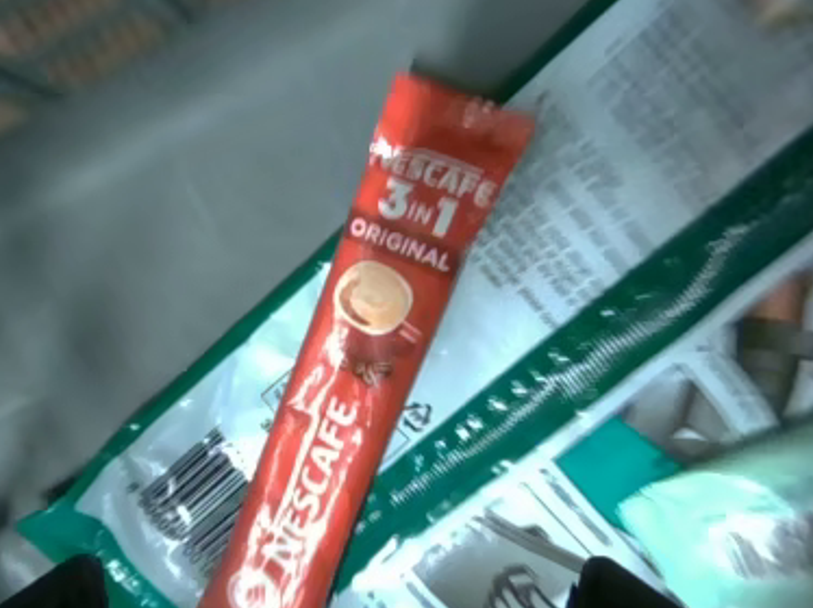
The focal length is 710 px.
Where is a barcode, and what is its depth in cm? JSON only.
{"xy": [192, 498], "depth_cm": 19.1}
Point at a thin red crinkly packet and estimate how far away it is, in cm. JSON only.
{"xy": [448, 142], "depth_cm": 15.8}
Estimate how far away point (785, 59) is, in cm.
15.4
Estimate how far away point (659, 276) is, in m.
0.167
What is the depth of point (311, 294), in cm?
18.0
